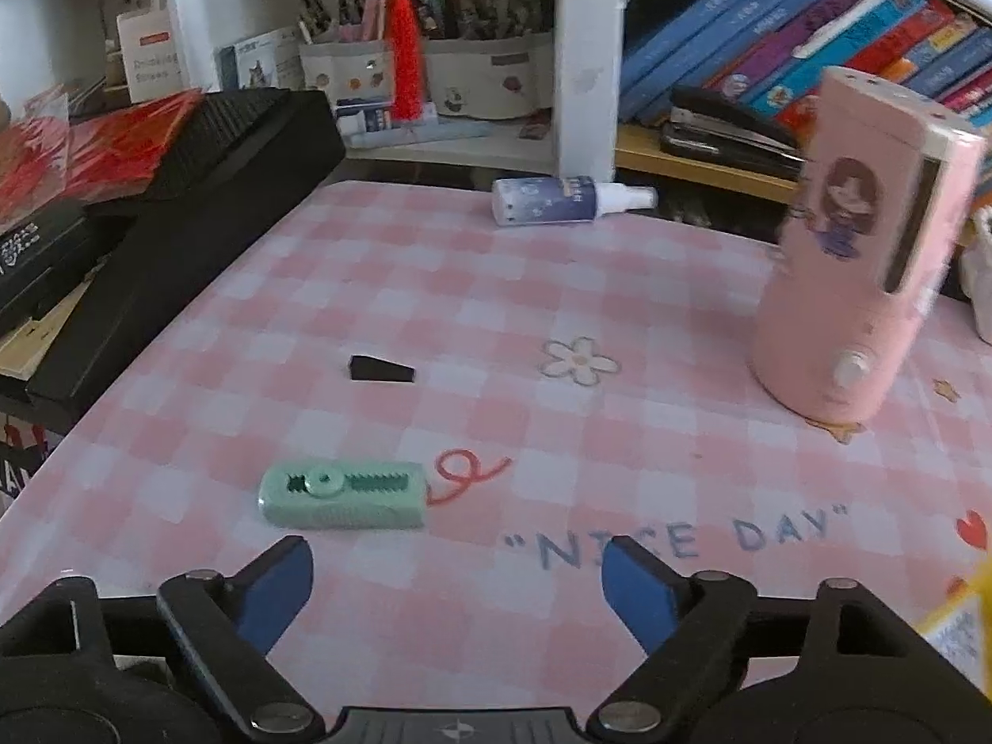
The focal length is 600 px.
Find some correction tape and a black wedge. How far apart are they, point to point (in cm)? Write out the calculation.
Correction tape: at (343, 497), depth ≈ 22.4 cm
Black wedge: at (383, 368), depth ≈ 29.2 cm
Offset across the image ≈ 5.4 cm
Depth offset = 29.2 - 22.4 = 6.8 cm
Straight-line distance = √(offset across the image² + depth offset²) = √(5.4² + 6.8²) = 8.7 cm
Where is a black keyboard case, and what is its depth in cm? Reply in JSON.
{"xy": [191, 228], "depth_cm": 35.0}
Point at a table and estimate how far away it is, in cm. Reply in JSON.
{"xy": [555, 291], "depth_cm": 34.1}
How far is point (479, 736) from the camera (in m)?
0.055
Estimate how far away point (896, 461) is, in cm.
23.8
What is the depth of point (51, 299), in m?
0.337
